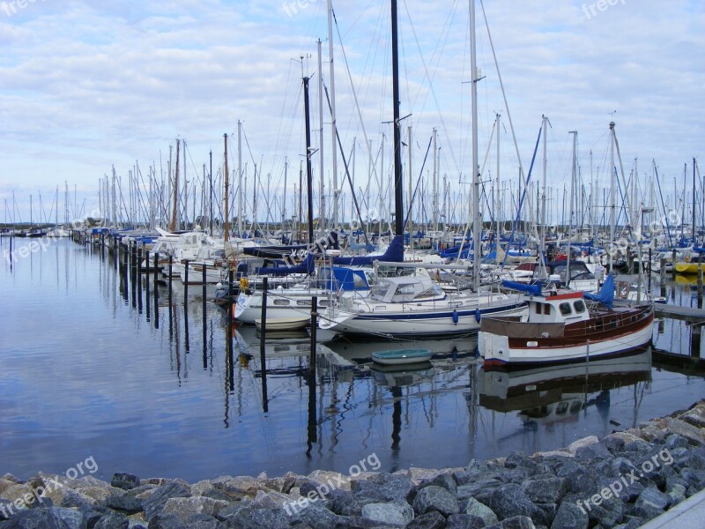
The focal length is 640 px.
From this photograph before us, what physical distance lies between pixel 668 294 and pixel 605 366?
22925mm

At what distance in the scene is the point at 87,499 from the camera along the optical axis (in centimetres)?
983

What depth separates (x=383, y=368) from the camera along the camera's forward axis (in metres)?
21.1

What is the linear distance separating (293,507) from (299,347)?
51.9ft

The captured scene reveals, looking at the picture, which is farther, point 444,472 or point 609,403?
point 609,403

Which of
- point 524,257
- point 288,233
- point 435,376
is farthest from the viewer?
point 288,233

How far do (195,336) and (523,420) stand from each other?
621 inches

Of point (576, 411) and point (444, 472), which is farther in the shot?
point (576, 411)

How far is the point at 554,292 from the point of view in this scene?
22.2 metres

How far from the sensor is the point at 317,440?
14.5m

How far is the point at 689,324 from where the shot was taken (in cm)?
2908

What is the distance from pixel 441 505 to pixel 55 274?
5347cm

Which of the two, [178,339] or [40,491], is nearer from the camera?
[40,491]

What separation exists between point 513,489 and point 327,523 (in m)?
2.65

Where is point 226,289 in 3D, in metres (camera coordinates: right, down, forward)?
(-7.04, 1.40, 35.47)

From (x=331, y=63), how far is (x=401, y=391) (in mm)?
17164

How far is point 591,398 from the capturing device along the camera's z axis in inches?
719

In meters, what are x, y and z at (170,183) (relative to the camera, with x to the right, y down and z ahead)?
(-21.66, -9.60, 75.81)

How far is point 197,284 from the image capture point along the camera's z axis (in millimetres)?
44375

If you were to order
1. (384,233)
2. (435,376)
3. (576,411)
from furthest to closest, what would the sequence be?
1. (384,233)
2. (435,376)
3. (576,411)

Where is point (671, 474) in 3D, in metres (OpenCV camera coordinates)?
(4.87, 3.21, 9.73)

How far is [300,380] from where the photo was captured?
20.0 metres

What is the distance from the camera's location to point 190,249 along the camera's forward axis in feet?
168
